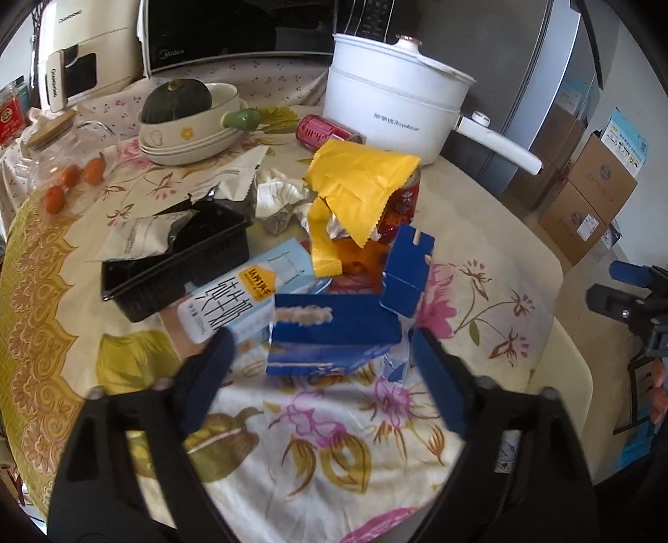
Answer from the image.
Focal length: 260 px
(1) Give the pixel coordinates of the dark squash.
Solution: (179,113)
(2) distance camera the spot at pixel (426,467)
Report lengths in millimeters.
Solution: 147 millimeters
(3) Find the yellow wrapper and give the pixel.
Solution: (359,188)
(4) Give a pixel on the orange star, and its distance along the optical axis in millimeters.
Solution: I can't find the orange star in this picture.
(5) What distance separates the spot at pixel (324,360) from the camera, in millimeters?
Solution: 149 millimeters
